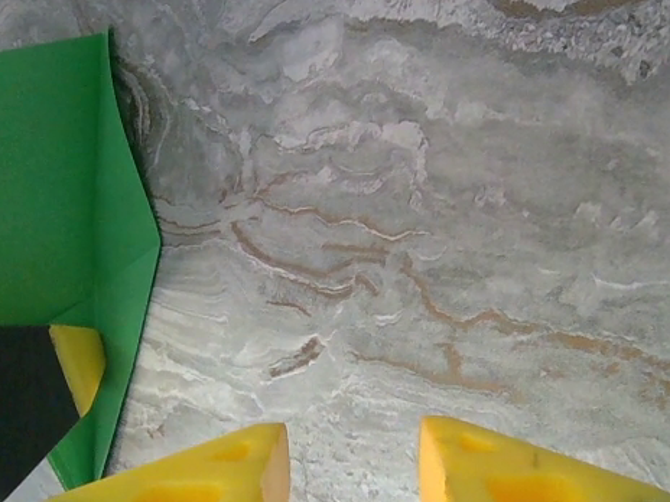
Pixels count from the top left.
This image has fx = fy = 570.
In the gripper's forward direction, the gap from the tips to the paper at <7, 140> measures 14.6 cm.
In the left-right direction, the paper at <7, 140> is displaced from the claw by 13.4 cm to the left.
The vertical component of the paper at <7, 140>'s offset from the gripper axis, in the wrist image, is 1.1 cm up.
